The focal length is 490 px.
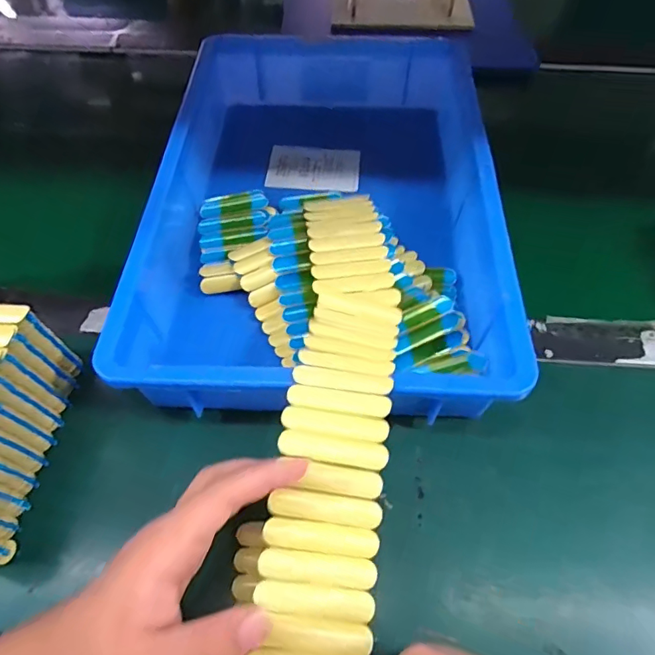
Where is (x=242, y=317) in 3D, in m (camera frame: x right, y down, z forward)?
(-0.074, -0.009, 0.424)

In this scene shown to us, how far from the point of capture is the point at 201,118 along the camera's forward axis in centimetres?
50.2

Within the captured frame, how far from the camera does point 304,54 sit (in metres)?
0.576

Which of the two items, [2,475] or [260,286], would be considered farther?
[260,286]

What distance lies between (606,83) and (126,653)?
6.135 feet

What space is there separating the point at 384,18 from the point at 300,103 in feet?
0.700

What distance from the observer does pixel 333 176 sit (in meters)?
0.534

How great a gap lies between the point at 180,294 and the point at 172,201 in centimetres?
8.1

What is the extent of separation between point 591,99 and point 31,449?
1820 millimetres

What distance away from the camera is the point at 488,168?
0.422 m

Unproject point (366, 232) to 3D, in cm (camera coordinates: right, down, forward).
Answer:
(3.3, -8.0, 41.3)

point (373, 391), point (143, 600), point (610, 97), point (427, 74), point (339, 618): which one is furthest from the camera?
point (610, 97)

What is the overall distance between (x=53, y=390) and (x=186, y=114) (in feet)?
0.921

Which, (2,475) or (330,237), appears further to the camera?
(330,237)

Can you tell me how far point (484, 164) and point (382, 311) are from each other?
0.568ft

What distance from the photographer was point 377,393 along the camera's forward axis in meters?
0.303

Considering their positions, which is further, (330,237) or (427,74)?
(427,74)

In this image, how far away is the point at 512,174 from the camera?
69.97 inches

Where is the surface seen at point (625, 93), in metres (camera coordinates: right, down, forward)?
(0.930, -0.731, 1.527)

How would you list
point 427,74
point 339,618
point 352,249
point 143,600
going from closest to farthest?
point 143,600 < point 339,618 < point 352,249 < point 427,74

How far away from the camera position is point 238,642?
21.5 cm

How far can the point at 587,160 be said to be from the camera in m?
1.642

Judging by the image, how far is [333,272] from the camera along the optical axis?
0.387m
